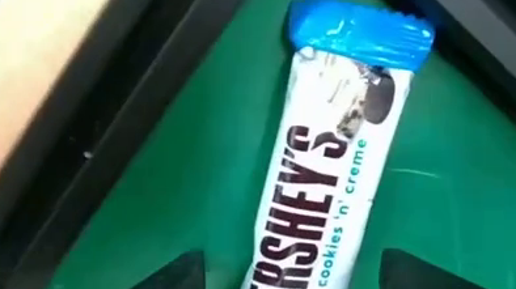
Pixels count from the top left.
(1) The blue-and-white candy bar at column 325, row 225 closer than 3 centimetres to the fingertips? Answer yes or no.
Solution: yes
